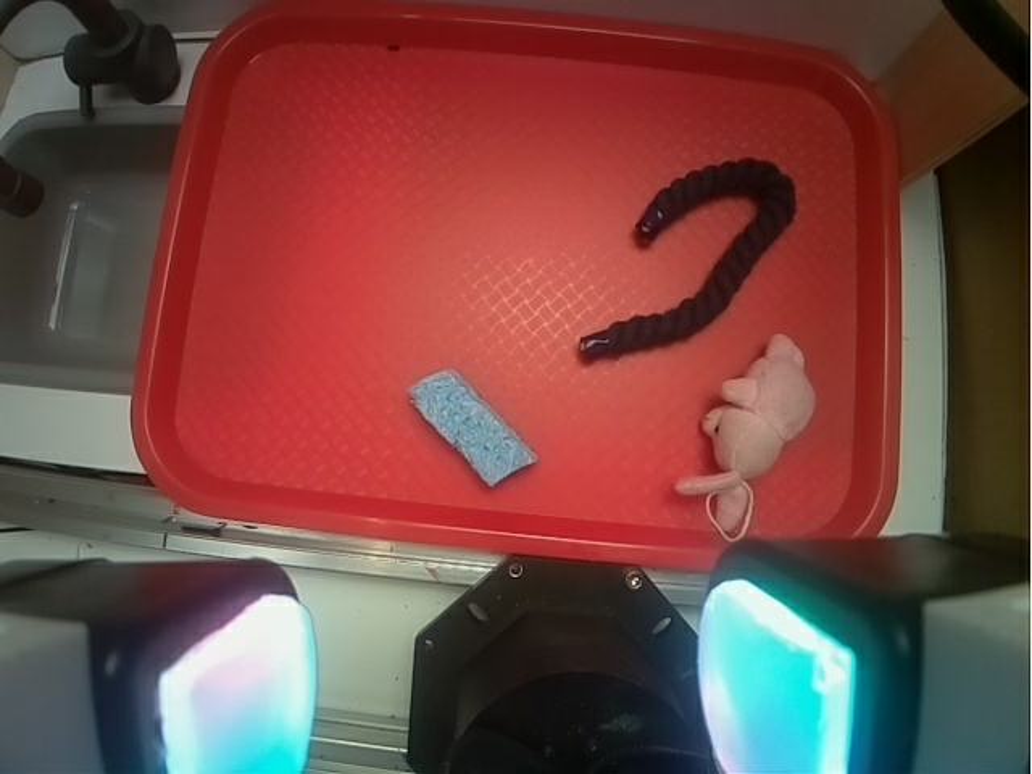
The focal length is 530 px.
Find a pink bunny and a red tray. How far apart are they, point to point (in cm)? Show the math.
Pink bunny: pixel (753, 421), depth ≈ 26.0 cm
Red tray: pixel (291, 160), depth ≈ 31.0 cm
Gap across the image ≈ 29.2 cm
Depth gap = 31.0 - 26.0 = 5.0 cm
Straight-line distance = sqrt(gap across the image^2 + depth gap^2) = sqrt(29.2^2 + 5.0^2) = 29.6 cm
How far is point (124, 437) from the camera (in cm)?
30.8
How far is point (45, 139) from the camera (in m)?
0.333
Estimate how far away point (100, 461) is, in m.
0.306
